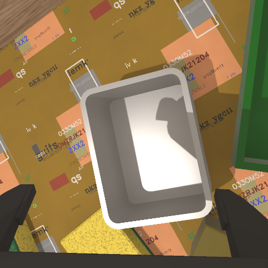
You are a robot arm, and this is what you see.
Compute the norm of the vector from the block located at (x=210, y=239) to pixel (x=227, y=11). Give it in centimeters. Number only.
24.0
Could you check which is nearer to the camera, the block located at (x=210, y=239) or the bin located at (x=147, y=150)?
block
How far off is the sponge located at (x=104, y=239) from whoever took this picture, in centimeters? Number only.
31.8
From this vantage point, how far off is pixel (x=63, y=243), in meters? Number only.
0.331
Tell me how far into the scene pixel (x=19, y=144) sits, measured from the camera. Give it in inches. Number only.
14.8
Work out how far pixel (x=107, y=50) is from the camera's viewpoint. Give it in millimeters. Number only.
341
